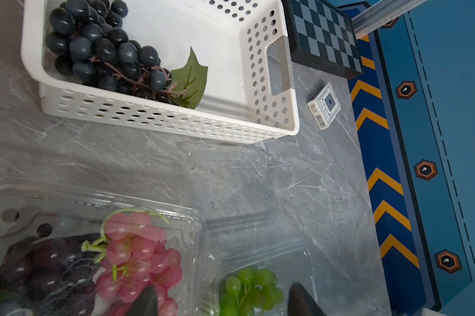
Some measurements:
The flat green leaf at <190, 77> sideways from the fingers: how far? No need to be exact. Say it as you would aloud.
Answer:
Forty millimetres to the left.
How much up-down offset separates the flat green leaf at <190, 77> from the TCP's approach line in the tool frame? No need to be exact. Say it as you would aloud.
Answer:
Thirty-three millimetres up.
If the hand keeps moving straight where it points, how far until the fingertips are level with the flat green leaf at <190, 77>? No need to be exact. Say it as you would aloud.
Answer:
Two hundred thirty-six millimetres.
